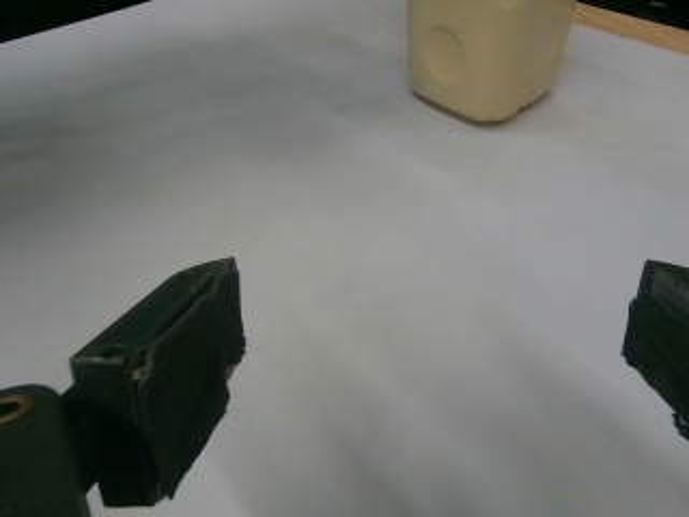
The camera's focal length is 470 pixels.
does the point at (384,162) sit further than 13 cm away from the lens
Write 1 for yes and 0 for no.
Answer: 1
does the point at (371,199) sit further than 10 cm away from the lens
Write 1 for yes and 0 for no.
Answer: 1
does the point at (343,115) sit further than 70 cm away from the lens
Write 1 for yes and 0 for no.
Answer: 0
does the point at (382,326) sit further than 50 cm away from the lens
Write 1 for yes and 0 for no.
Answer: 0
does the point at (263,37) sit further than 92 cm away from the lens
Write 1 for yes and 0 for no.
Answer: 0
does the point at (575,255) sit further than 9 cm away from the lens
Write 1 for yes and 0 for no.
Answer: 1
